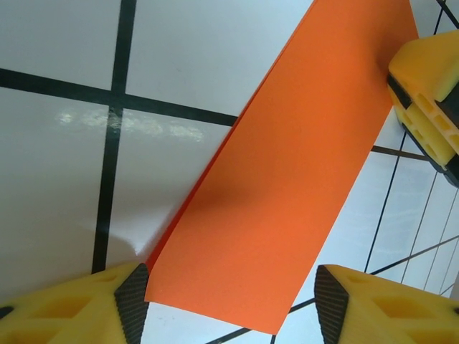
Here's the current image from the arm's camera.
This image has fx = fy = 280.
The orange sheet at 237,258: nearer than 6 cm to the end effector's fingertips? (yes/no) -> Yes.
